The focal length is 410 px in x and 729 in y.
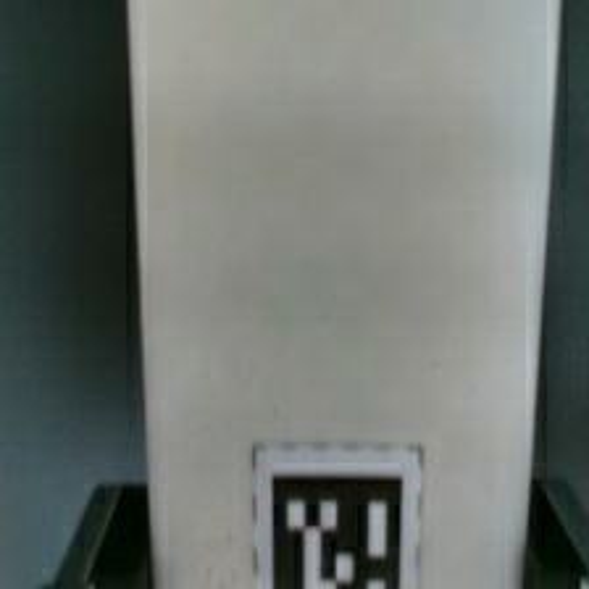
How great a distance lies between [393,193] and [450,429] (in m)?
0.023

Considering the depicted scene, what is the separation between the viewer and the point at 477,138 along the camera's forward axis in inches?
2.45

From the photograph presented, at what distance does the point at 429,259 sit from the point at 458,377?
1.2 cm

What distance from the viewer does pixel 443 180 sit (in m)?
0.063

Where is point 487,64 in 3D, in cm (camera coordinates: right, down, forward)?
(2.8, -1.9, 6.1)

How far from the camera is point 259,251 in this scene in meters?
0.064

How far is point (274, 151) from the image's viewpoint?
0.063 metres

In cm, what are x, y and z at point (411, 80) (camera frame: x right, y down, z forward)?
(1.7, -1.7, 6.2)

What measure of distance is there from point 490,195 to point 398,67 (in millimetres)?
18

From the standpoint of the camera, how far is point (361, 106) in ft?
0.204

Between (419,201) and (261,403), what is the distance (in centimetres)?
3.0

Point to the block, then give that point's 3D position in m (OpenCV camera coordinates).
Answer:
[329, 237], at (0.005, -0.005, 0.064)

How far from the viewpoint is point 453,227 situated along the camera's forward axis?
0.064 m

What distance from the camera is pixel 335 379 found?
0.066m

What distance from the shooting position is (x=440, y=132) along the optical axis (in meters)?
0.062
